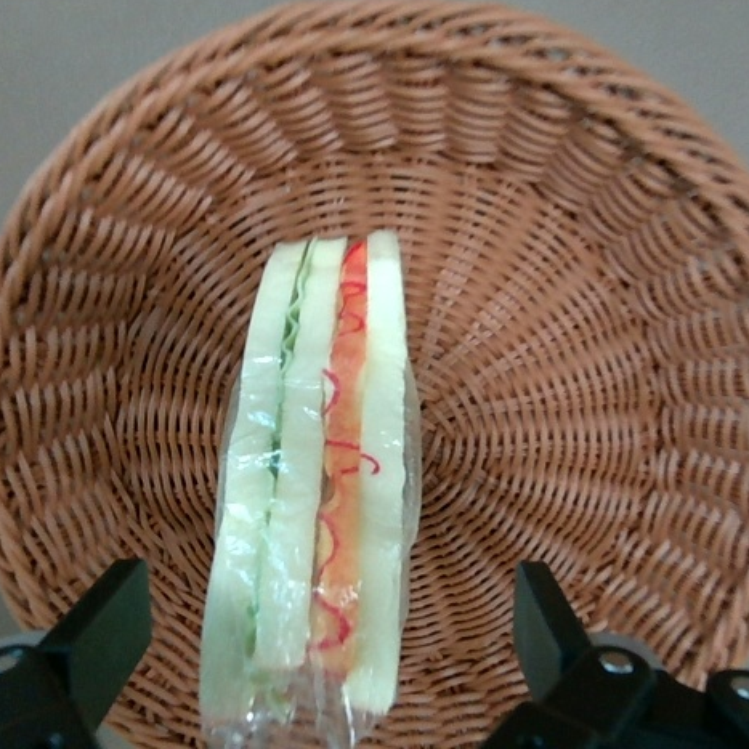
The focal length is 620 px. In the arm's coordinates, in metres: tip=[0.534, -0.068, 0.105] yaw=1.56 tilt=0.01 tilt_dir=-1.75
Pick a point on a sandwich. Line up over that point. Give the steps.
Sandwich: pixel (319, 493)
Spot straight below the gripper: (336, 571)
Gap right in the picture ≈ -0.004 m
Gap up in the picture ≈ 0.021 m
Picture right, in the arm's axes = (cos(yaw), sin(yaw)) = (cos(1.56), sin(1.56)) = (0.011, 1.000)
Picture up, in the arm's axes = (-sin(yaw), cos(yaw)) = (-1.000, 0.011)
Move = gap right · picture right + gap up · picture up = -0.004 · (0.011, 1.000) + 0.021 · (-1.000, 0.011) = (-0.021, -0.004) m
Target = tip + move = (0.534, -0.068) + (-0.021, -0.004) = (0.513, -0.072) m
Distance to move = √((-0.021)² + (-0.004)²) = 0.021 m
Lined up to begin with (within 0.02 m)? 0.021 ≥ 0.02, so no
